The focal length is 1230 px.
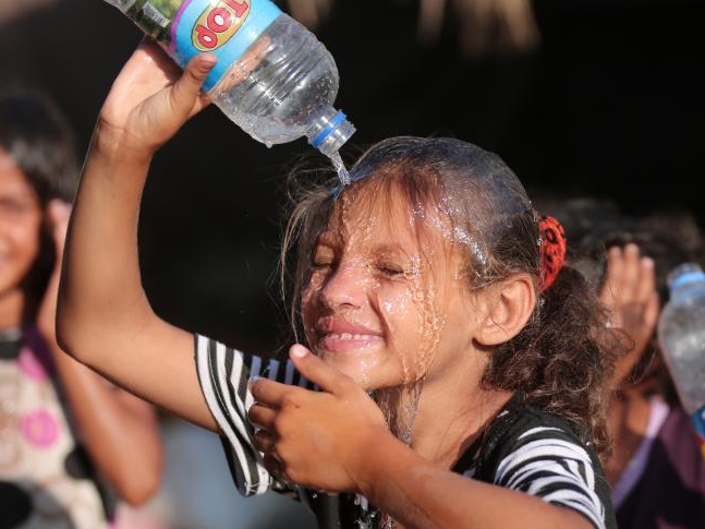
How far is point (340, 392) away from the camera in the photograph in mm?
1615

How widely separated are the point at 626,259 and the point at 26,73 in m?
3.47

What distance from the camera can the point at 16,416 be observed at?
2.70 m

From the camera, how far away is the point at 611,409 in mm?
2417

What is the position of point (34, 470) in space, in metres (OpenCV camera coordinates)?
(-0.68, 0.44, 2.67)

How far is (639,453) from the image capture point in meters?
2.40

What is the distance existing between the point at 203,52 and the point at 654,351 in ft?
3.62

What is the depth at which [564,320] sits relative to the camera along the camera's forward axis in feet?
6.25

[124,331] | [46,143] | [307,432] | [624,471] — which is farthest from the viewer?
[46,143]

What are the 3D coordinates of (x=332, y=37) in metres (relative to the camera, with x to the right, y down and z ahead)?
(-0.09, -1.07, 5.87)

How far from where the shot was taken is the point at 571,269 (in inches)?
79.1

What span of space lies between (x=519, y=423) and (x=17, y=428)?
1380 millimetres

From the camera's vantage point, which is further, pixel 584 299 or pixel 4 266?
pixel 4 266

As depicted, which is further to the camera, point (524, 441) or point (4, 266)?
point (4, 266)

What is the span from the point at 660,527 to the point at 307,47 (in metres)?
1.13

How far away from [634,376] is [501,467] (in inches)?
30.0

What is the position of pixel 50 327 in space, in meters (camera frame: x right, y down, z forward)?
(-0.66, 0.14, 2.73)

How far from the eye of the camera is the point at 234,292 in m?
6.30

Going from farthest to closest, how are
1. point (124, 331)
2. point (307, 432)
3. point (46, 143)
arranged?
point (46, 143)
point (124, 331)
point (307, 432)

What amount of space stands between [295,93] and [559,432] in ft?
2.53

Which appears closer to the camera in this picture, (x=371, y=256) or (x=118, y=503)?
(x=371, y=256)

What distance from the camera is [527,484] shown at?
5.10 ft

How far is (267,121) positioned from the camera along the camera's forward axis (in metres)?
2.11
